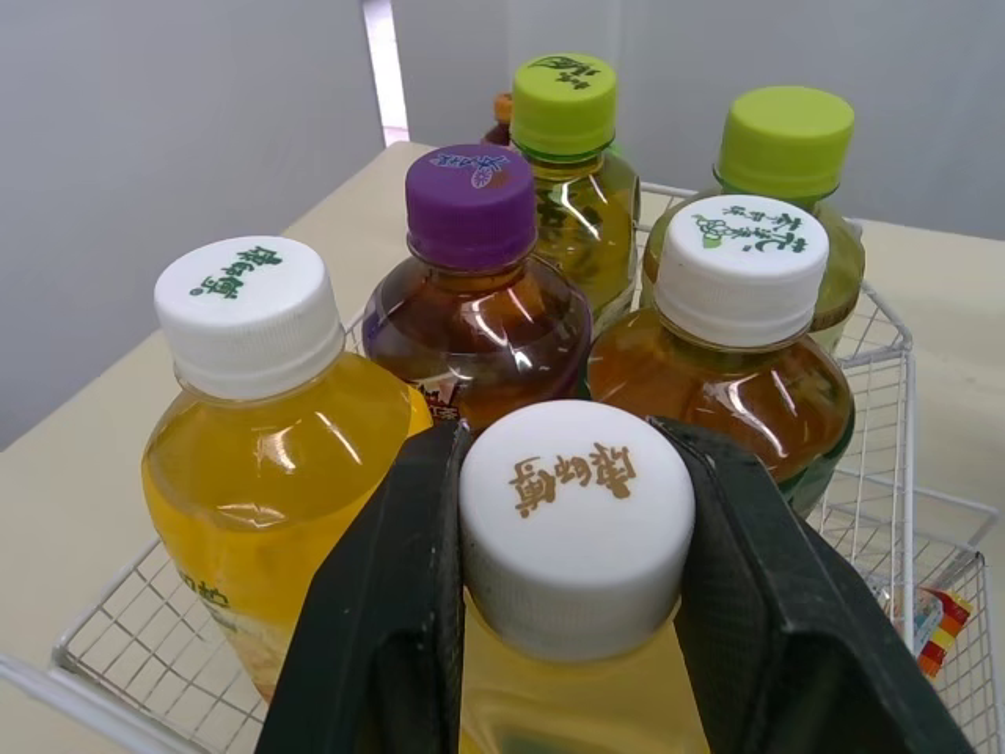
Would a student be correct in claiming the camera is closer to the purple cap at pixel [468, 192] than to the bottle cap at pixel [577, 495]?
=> No.
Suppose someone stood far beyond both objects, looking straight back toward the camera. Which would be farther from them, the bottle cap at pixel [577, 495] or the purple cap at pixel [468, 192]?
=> The bottle cap.
